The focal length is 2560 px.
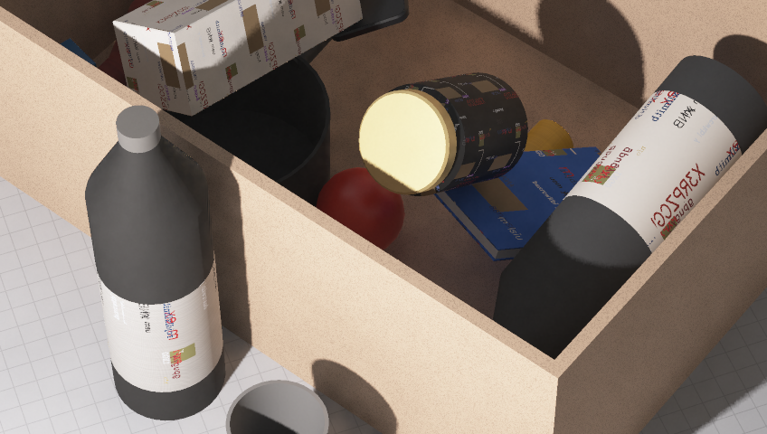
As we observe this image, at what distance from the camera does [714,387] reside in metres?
2.005

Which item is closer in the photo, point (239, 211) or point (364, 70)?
point (239, 211)

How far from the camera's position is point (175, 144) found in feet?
6.204

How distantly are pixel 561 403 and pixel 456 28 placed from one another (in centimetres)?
54.1

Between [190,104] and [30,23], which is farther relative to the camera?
[30,23]

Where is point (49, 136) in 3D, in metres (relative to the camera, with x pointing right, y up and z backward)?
(-0.264, 0.064, -2.024)

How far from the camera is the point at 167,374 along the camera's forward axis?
76.32 inches

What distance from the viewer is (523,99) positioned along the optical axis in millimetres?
2182

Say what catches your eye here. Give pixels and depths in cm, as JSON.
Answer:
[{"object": "jar", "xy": [443, 134], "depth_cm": 188.4}]

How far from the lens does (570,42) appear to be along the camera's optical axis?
217.6 cm

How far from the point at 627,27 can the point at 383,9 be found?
203 mm

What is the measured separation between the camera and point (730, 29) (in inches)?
79.69

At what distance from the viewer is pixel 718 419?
78.20 inches

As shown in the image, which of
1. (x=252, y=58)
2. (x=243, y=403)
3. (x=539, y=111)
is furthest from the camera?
(x=539, y=111)

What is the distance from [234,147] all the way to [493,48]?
248 mm

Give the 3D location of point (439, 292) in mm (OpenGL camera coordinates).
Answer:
(39, -53, -1791)

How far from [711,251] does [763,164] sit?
0.075m

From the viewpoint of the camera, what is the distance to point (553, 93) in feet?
7.170
